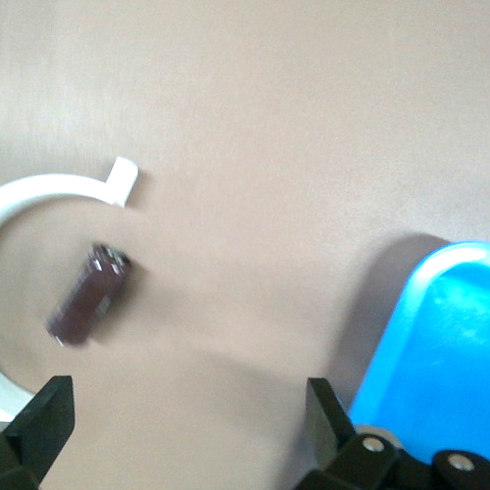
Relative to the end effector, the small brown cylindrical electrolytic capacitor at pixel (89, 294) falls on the left.
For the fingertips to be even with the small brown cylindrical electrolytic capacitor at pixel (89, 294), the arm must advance 7.8 cm.
